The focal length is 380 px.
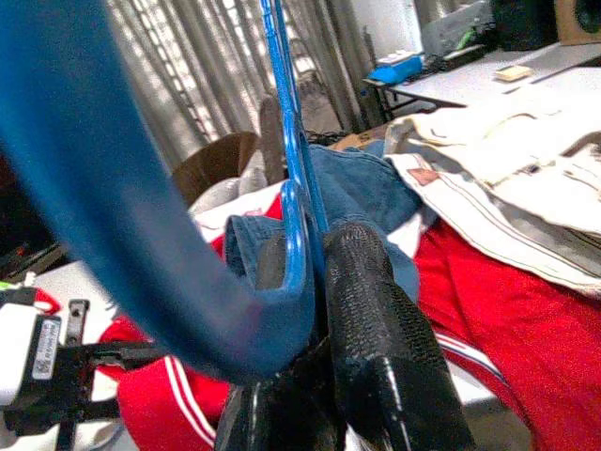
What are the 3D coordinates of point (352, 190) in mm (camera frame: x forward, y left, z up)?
(420, -58, 35)

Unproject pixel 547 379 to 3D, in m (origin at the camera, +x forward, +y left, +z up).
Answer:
(0.224, -0.146, -0.092)

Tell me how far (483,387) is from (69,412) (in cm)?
27.1

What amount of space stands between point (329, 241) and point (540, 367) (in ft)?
0.723

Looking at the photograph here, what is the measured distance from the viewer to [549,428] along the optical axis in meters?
0.209

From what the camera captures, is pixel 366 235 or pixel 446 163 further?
pixel 446 163

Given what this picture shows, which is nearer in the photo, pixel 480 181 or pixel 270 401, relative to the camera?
pixel 270 401

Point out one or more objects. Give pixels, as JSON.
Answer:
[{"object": "hanger", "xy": [290, 188]}]

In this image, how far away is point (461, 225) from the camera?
333mm

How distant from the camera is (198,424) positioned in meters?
0.218

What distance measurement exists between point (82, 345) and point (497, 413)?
27.9 centimetres

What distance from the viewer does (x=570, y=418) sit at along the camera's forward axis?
209 mm

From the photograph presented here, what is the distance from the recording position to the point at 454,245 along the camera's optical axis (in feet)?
1.146

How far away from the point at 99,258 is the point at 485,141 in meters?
0.425

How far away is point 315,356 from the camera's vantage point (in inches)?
2.41

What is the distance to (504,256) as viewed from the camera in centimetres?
30.0

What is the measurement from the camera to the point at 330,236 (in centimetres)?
8.4

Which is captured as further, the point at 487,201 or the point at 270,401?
the point at 487,201
